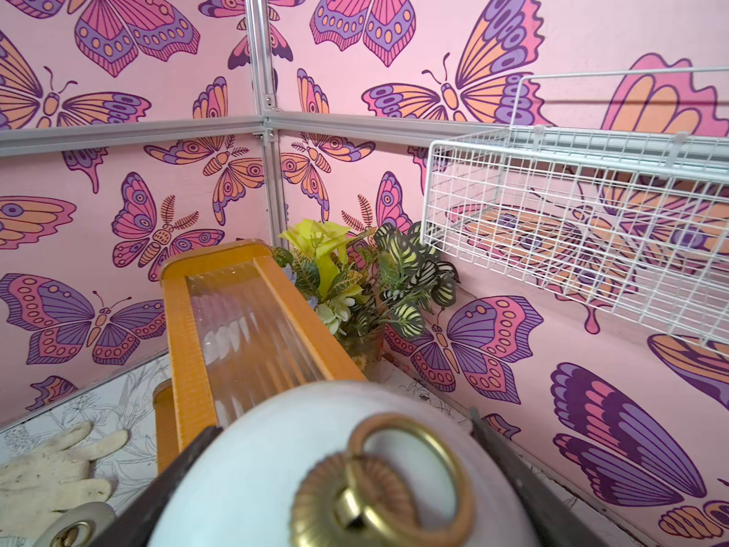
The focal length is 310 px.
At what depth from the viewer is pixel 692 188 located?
0.966 ft

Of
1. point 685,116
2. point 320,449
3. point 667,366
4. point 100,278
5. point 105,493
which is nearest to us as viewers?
point 320,449

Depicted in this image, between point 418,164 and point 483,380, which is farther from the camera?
point 483,380

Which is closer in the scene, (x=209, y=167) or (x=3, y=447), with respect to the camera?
(x=3, y=447)

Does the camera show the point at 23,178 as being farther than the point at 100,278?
No

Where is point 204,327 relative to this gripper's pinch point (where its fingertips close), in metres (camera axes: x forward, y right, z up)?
(0.134, -0.118, 0.011)

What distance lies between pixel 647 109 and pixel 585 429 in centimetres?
35.8

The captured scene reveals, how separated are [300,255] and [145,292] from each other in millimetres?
393

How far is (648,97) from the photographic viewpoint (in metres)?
0.30

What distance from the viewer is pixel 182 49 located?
52.4 centimetres

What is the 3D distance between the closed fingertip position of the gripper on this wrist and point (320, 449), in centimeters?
3.9

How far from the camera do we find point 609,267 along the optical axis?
0.36m

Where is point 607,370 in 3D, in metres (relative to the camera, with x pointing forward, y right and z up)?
(0.391, 0.290, -0.108)

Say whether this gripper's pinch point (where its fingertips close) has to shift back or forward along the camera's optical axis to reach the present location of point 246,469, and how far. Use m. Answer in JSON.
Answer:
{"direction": "back", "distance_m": 0.036}

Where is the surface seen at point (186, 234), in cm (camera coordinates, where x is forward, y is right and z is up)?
(63.1, -38.2, 7.7)

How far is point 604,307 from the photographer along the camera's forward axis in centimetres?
37.2

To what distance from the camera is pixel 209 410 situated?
0.17 meters

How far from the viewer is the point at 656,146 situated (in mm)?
273

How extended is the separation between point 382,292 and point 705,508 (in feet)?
1.38

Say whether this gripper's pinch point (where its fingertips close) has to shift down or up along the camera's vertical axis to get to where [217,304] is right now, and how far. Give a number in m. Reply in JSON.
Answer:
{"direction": "up", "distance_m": 0.024}

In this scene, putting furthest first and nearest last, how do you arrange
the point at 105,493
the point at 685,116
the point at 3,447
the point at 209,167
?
the point at 209,167
the point at 3,447
the point at 105,493
the point at 685,116

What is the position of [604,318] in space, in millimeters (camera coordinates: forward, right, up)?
(377, 276, -48)

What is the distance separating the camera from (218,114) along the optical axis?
60.3 cm

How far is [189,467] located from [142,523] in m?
0.01

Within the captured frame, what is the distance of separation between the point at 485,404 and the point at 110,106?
0.77 metres

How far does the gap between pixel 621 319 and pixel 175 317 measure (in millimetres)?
456

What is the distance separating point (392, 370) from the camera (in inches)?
23.32
